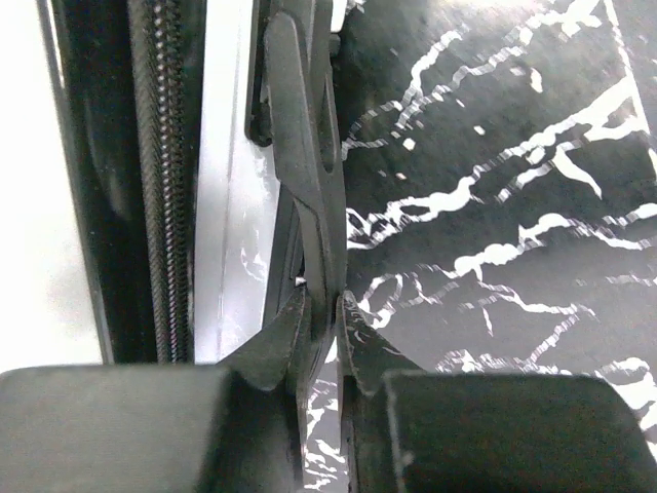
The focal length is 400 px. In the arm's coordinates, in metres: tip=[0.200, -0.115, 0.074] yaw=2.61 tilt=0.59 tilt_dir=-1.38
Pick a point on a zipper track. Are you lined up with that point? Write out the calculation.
Zipper track: at (159, 174)
Spot straight below the gripper: (379, 237)
Offset right in the picture: about -0.036 m
Offset up in the picture: about 0.052 m
Picture right, in the arm's axes = (cos(yaw), sin(yaw)) = (cos(2.61), sin(2.61)) = (-0.862, 0.507)
Picture up, in the arm's axes = (-sin(yaw), cos(yaw)) = (-0.507, -0.862)
Move = offset right * picture right + offset up * picture up = -0.036 * (-0.862, 0.507) + 0.052 * (-0.507, -0.862) = (0.005, -0.063) m
Goal = tip + move = (0.200, -0.115) + (0.005, -0.063) = (0.205, -0.178) m
Length of the move = sqrt(0.005^2 + (-0.063)^2) = 0.063 m
Lined up (within 0.02 m)? 0.063 >= 0.02, so no
